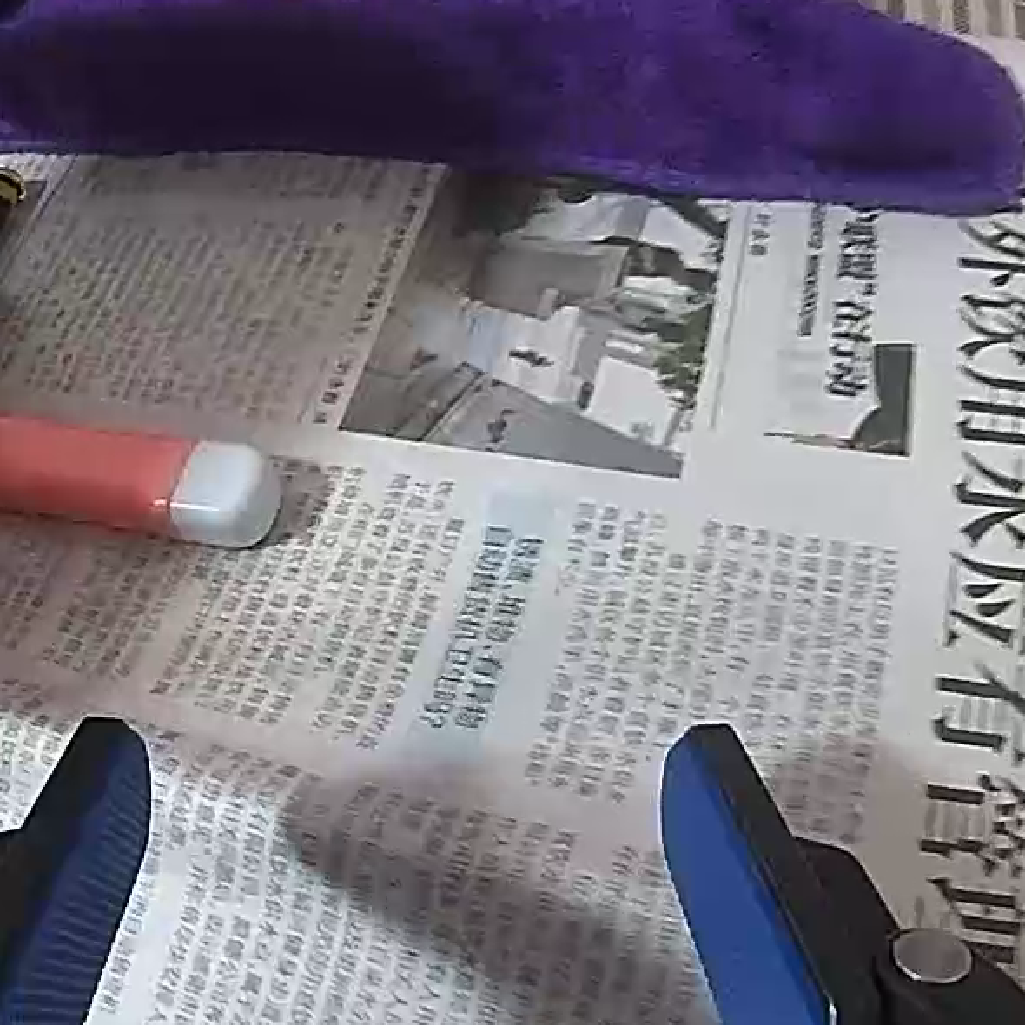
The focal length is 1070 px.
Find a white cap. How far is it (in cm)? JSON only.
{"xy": [226, 499], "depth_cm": 17.1}
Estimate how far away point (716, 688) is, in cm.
14.5
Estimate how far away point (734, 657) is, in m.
0.147
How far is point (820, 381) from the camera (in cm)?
16.9
